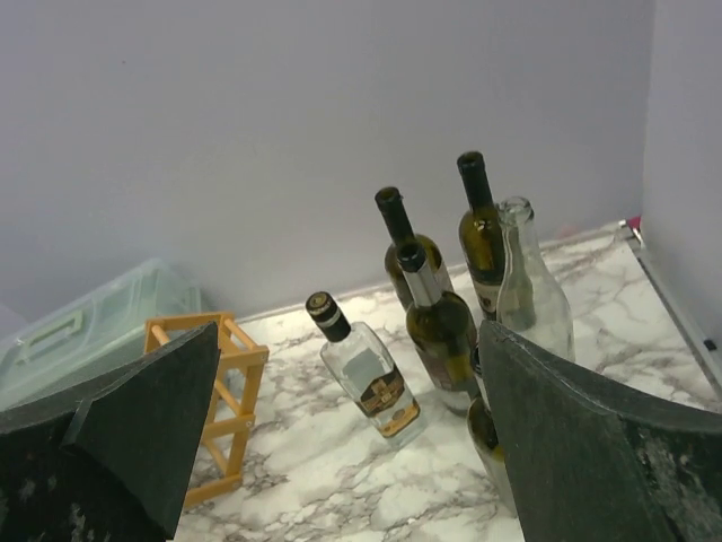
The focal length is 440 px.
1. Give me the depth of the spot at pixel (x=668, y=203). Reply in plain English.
Somewhere near 60.9 cm.
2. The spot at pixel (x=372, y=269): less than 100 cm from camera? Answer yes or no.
Yes
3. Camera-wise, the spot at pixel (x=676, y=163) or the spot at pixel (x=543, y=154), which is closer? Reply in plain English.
That's the spot at pixel (x=676, y=163).
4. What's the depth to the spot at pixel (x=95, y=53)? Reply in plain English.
It's 56.3 cm away.
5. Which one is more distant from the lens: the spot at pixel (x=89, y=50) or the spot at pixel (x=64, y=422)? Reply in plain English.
The spot at pixel (x=89, y=50) is deeper.
